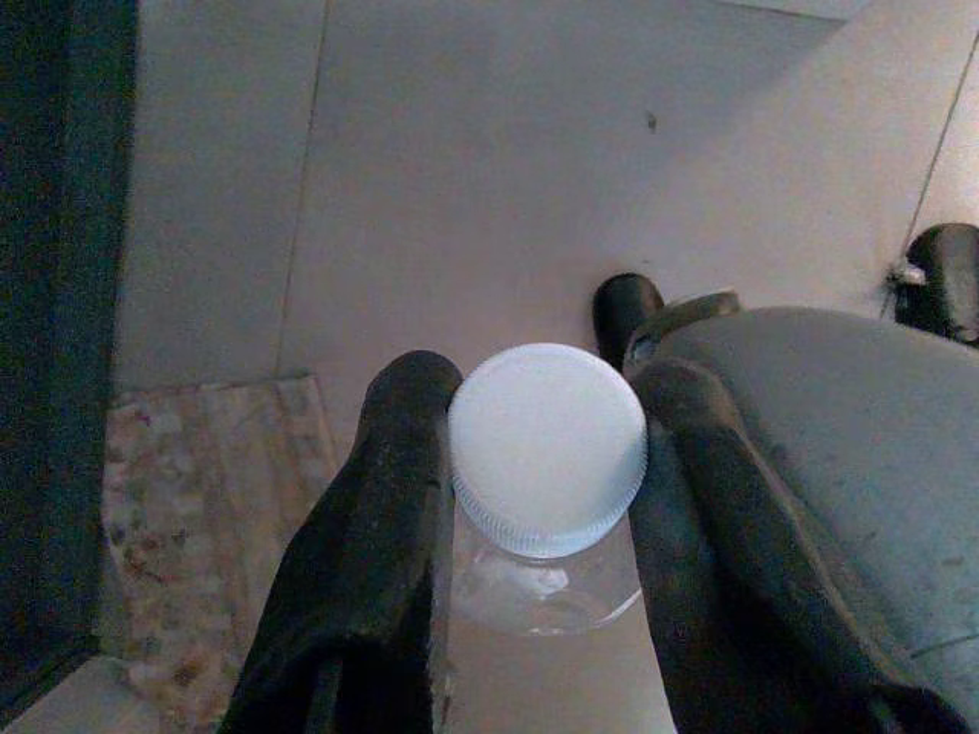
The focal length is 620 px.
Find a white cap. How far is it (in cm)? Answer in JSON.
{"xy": [545, 421], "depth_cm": 8.7}
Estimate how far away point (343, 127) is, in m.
0.61
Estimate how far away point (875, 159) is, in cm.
56.9
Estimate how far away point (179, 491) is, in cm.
69.3
